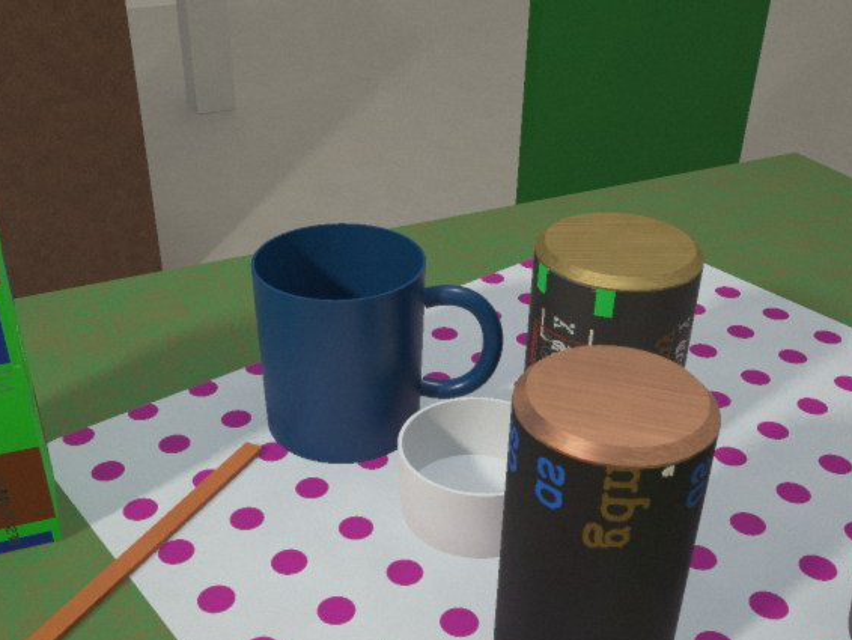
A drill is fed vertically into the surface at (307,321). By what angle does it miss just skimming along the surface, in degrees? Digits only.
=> 1
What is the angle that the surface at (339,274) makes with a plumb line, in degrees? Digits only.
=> 1
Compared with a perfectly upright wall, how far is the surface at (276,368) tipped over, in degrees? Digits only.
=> 2
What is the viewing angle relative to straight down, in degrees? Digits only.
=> 60
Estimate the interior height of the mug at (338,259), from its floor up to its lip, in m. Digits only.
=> 0.09
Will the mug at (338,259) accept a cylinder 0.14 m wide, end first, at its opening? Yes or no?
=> no
